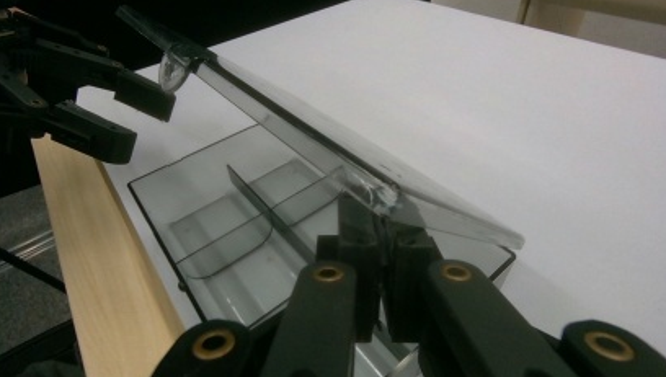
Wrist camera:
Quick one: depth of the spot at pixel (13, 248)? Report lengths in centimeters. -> 109.1 cm
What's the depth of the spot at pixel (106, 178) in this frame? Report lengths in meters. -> 0.317 m
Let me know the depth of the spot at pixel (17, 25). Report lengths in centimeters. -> 22.5 cm
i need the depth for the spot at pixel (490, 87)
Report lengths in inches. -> 13.7 in
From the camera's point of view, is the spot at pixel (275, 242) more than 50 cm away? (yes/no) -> no
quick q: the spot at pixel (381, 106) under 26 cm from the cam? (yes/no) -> no
